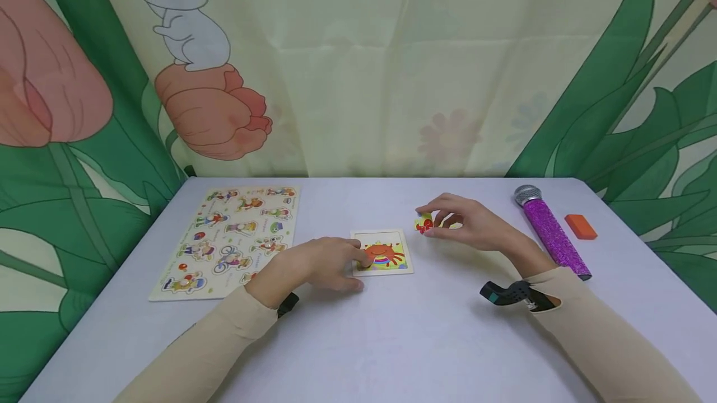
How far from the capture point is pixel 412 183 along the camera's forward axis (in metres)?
0.67

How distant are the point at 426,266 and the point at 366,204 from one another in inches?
8.10

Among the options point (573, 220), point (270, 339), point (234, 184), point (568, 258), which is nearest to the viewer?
point (270, 339)

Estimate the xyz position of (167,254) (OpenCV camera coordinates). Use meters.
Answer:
(-0.356, 0.111, 0.497)

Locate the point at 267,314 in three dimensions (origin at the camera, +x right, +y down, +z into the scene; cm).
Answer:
(-10.9, 15.5, 32.5)

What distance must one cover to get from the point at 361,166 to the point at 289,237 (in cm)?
27.6

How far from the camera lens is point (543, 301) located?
34.3cm

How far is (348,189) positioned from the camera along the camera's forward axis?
643 mm

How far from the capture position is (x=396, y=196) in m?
0.62

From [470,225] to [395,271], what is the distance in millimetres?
157

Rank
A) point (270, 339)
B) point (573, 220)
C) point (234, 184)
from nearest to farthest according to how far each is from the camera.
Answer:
point (270, 339) → point (573, 220) → point (234, 184)

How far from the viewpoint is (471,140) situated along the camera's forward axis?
0.63 metres

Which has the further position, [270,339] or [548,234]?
[548,234]

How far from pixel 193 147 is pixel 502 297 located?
686mm

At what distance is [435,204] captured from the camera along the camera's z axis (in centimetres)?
45.5

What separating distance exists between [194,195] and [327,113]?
377 mm

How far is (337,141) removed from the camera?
61.3 cm

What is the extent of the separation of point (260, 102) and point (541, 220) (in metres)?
0.64

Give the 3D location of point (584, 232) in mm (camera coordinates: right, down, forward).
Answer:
(449, 66, 511)

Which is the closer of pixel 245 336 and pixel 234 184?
pixel 245 336

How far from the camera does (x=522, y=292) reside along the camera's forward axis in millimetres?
359

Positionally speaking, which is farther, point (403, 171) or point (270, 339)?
point (403, 171)

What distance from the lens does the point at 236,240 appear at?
1.705ft
